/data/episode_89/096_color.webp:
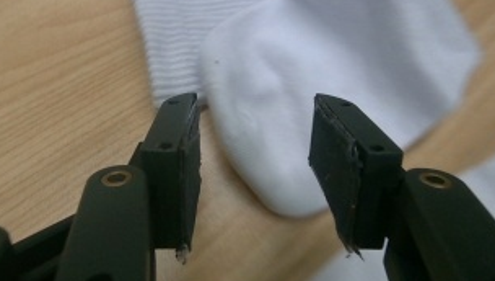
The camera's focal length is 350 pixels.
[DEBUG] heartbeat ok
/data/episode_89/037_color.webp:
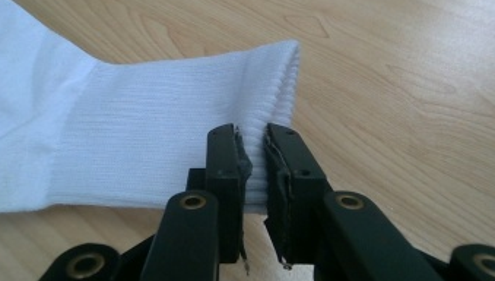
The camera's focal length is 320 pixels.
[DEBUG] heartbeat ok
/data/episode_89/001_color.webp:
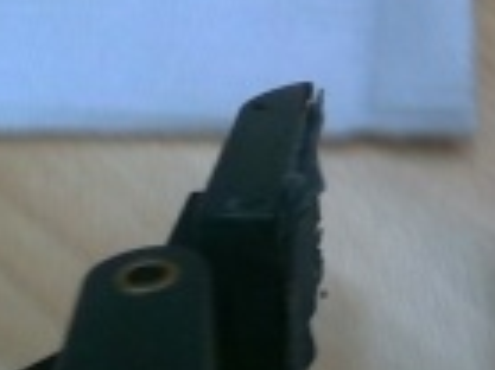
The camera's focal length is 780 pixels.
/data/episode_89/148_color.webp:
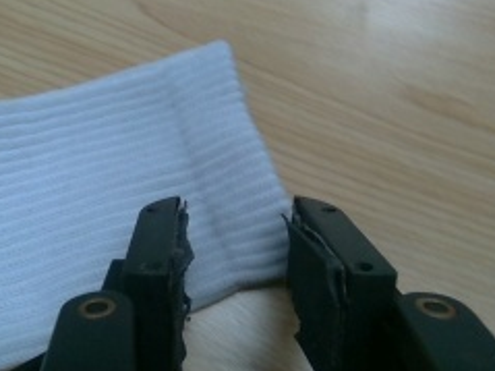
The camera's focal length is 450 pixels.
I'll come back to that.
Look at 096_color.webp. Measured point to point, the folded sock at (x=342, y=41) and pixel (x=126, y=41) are 9 centimeters apart.
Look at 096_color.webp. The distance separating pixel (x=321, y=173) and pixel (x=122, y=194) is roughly 6 centimeters.
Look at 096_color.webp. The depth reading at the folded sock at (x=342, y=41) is 16 centimeters.
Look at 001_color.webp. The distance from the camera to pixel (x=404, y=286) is 14 centimeters.
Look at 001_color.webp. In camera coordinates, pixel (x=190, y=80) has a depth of 16 centimeters.
